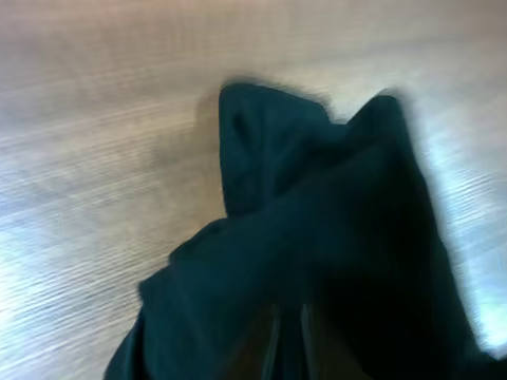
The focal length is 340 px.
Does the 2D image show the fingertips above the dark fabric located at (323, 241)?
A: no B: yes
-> A: no
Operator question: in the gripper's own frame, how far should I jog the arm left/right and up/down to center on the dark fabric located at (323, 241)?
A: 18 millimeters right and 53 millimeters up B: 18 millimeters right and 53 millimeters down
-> B: 18 millimeters right and 53 millimeters down
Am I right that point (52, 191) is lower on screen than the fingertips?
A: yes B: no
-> B: no
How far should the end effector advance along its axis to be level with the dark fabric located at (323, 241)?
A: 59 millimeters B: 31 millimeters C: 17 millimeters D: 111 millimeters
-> D: 111 millimeters
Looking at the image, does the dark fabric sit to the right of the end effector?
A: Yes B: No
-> A: Yes
